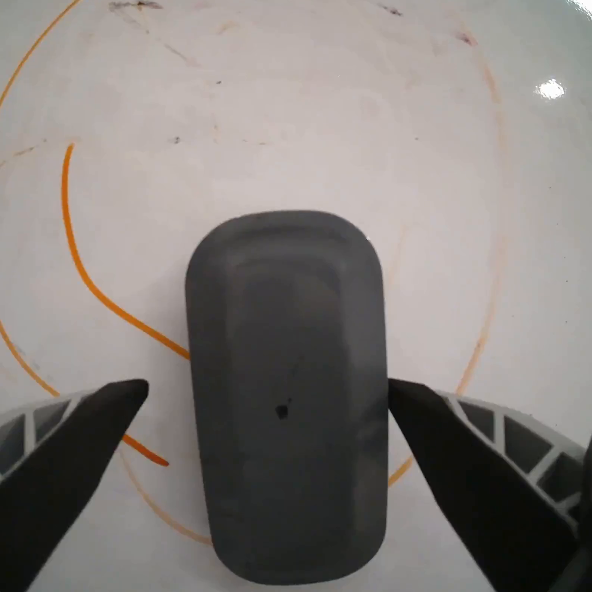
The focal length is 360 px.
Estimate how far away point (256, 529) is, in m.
0.11
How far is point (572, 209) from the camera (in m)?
0.13
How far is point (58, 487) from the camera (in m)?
0.07
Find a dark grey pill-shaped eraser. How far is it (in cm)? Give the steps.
Pixel: (287, 384)
Edge pixels: (194, 403), (388, 391)
Apparent span = √((388 − 194)² + (403 − 391)²) = 194 px
Actual span ≈ 5.9 cm
Depth = focal length × actual span / apparent span = 360 × 5.9 / 194 = 10.9 cm
